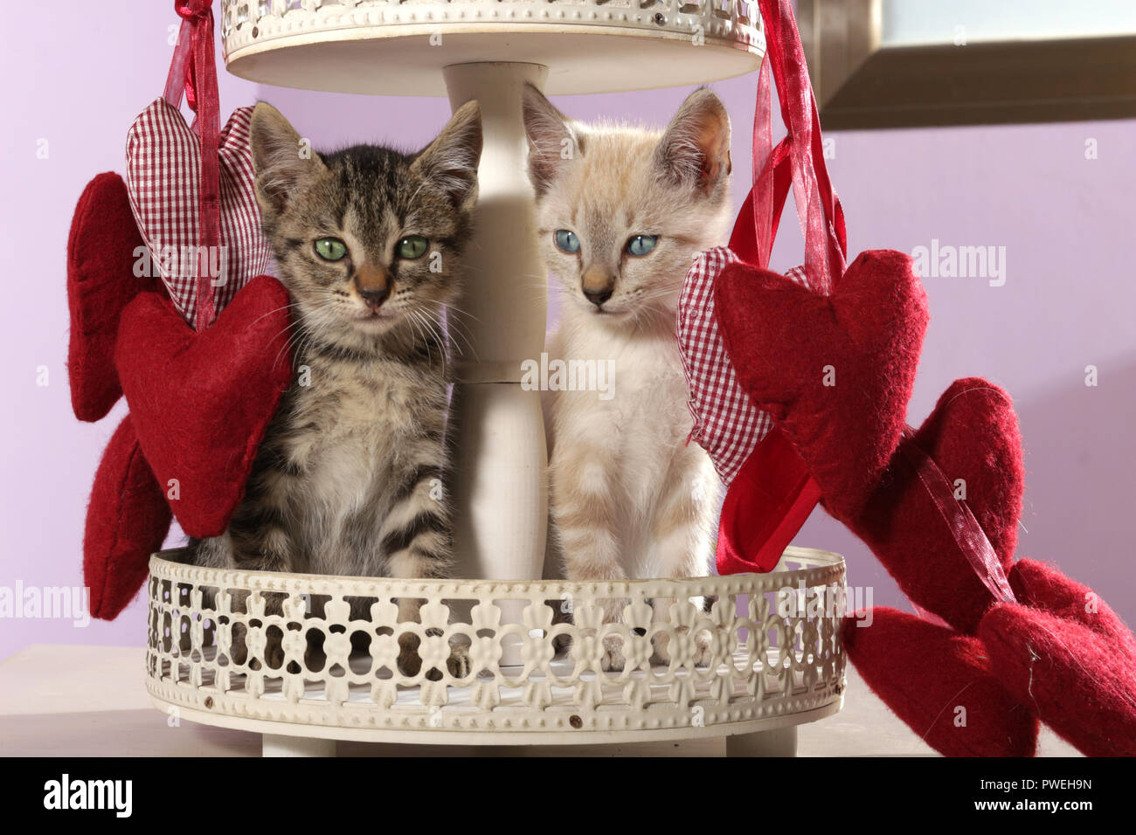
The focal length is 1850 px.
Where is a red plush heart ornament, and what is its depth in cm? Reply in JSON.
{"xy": [204, 396], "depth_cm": 68.5}
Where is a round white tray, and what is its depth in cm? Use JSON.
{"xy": [493, 695], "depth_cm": 65.4}
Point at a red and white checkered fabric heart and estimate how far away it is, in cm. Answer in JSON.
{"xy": [716, 371], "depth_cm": 67.7}
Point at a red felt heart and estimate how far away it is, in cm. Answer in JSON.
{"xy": [830, 363], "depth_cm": 64.3}
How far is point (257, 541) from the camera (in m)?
0.744
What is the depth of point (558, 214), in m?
0.772
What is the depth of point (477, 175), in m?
0.770
